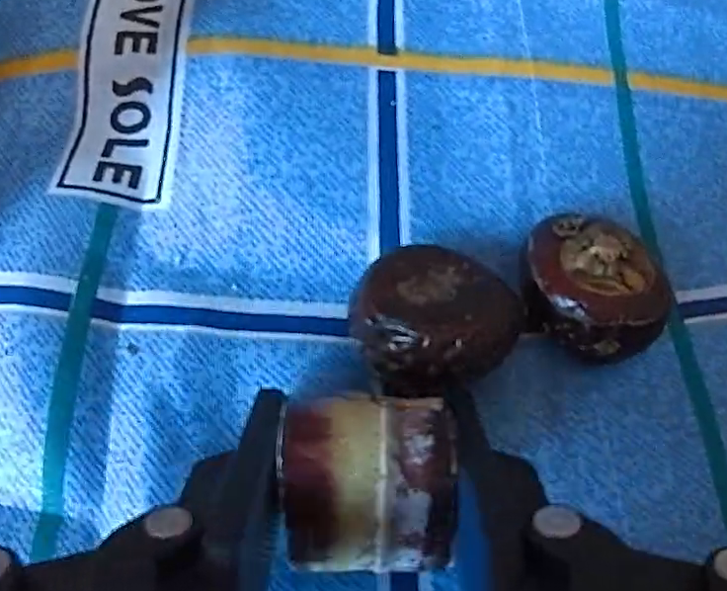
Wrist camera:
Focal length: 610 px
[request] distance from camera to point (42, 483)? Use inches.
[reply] Around 4.5 inches.
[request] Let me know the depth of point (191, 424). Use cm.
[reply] Around 12.4 centimetres.
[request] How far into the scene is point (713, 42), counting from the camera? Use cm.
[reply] Around 18.3 centimetres.
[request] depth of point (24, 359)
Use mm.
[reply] Around 127 millimetres.
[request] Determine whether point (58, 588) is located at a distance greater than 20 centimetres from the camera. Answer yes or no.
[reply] No.
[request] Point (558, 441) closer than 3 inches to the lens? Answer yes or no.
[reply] No.
